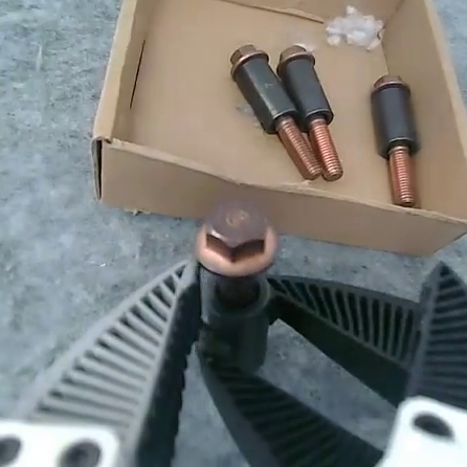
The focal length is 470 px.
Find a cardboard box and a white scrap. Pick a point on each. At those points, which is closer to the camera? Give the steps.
Cardboard box: at (232, 190), depth ≈ 17.3 cm
White scrap: at (353, 27), depth ≈ 27.7 cm
Comparison: 17.3 < 27.7
Answer: cardboard box
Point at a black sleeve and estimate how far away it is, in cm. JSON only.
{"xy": [232, 326], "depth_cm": 12.4}
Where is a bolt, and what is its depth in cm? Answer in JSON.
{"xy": [237, 245], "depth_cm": 10.7}
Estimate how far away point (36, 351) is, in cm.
16.0
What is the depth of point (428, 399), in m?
0.081
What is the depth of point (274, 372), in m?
0.175
